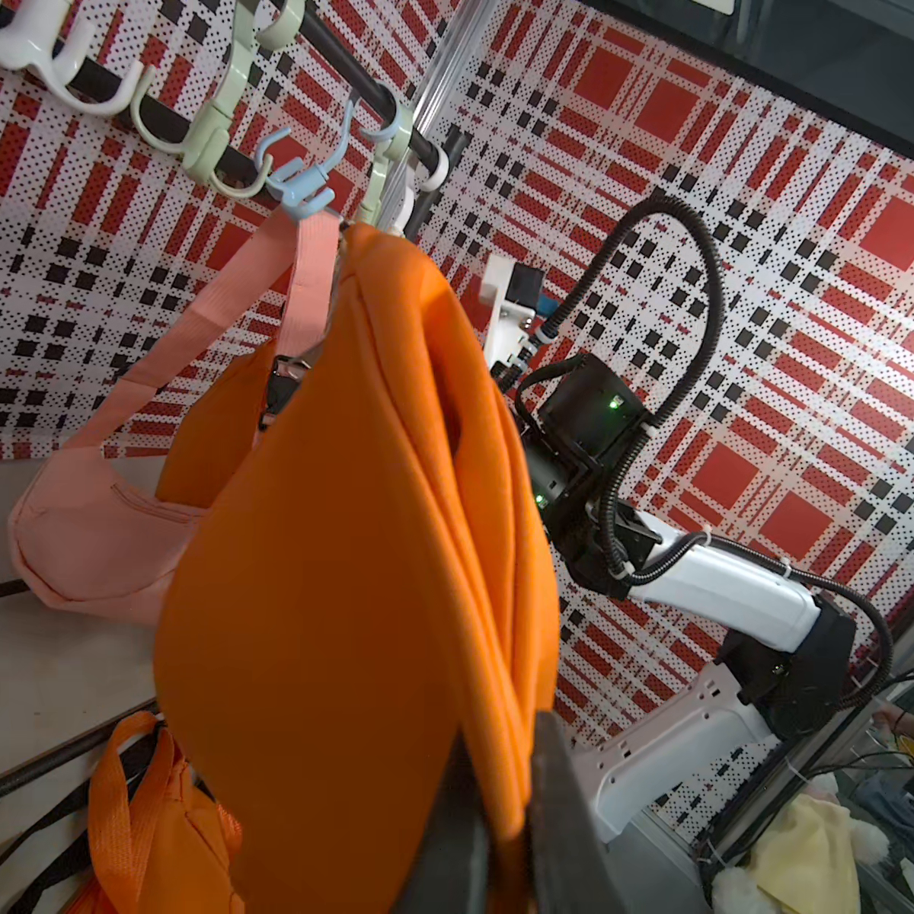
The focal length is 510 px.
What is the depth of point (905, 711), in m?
0.69
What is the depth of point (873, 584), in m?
0.70
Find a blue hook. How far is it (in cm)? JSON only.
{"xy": [295, 185], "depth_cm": 41.0}
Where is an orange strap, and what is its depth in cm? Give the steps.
Location: (123, 823)
Endpoints: (89, 801), (158, 819)
Size in pixels = sqrt((158 - 89)**2 + (819 - 801)**2) = 71 px
Actual size ~ 5.3 cm
Depth = focal length * actual size / size in pixels = 510 * 5.3 / 71 = 38.1 cm
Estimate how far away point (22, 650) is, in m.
0.48
